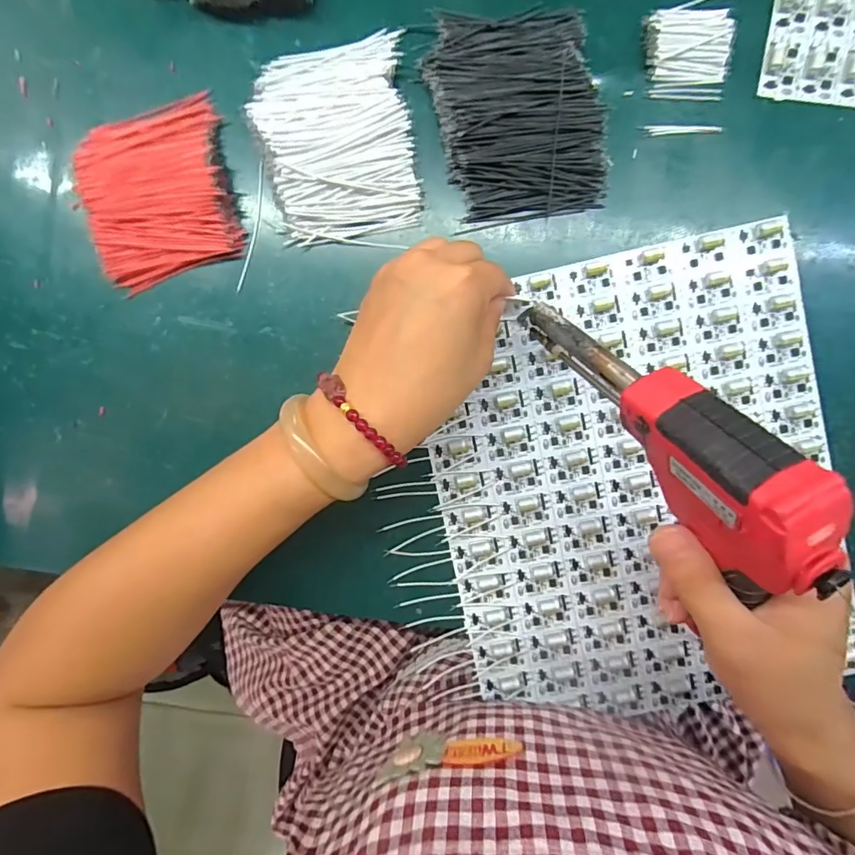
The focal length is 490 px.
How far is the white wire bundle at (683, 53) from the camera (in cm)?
28.9
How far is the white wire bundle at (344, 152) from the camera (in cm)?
29.6
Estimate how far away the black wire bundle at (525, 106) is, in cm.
29.2
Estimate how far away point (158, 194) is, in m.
0.293
